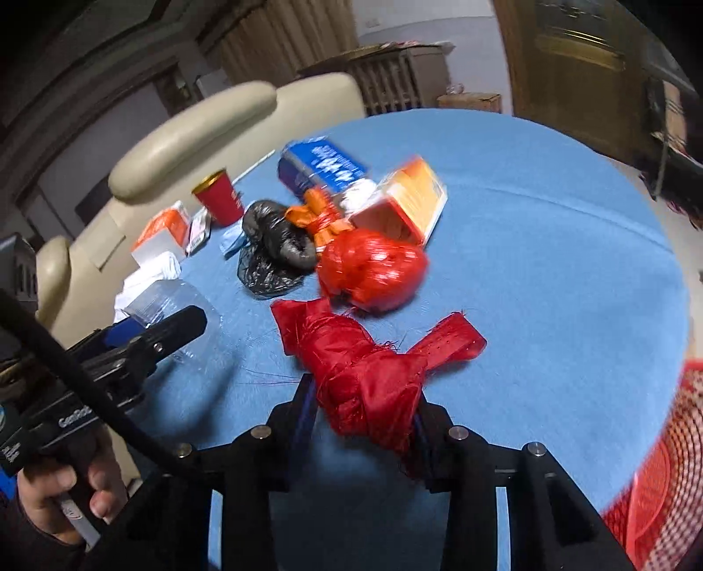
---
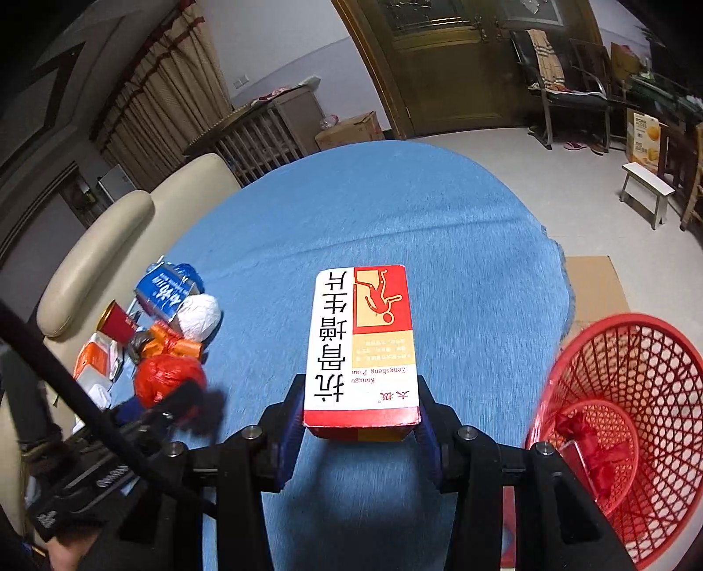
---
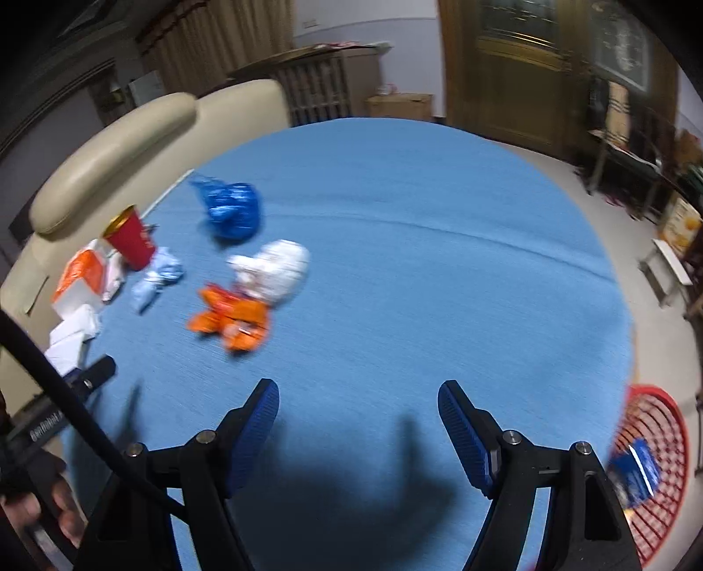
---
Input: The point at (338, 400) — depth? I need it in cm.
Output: Roughly 17.2cm.
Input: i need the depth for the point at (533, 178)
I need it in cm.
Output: Roughly 30.7cm.
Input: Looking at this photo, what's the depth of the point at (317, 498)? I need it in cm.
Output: Roughly 13.4cm.
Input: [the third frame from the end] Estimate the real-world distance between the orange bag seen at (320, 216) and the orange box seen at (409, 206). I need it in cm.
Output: Roughly 7.4cm.
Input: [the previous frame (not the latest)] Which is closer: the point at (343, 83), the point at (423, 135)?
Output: The point at (343, 83).
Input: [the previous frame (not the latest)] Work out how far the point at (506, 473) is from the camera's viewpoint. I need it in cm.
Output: Roughly 6.2cm.
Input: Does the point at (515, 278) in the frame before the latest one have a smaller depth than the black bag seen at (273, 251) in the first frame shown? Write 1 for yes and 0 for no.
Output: 1
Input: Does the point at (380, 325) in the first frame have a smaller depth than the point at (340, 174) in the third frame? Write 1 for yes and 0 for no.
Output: 1
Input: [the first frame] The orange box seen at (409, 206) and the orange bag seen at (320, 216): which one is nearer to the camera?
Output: The orange box.
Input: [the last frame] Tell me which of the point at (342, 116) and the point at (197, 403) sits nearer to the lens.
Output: The point at (197, 403).
